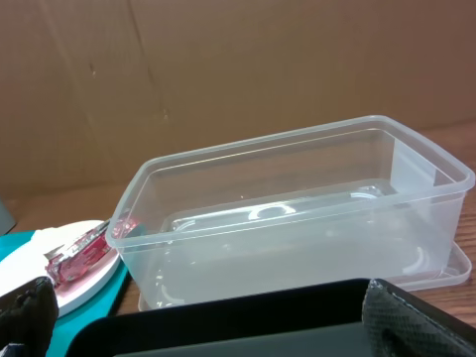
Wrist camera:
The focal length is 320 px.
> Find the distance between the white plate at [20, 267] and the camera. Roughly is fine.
roughly 45 centimetres
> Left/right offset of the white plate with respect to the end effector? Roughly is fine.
left: 26 centimetres
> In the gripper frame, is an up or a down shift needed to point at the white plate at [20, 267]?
down
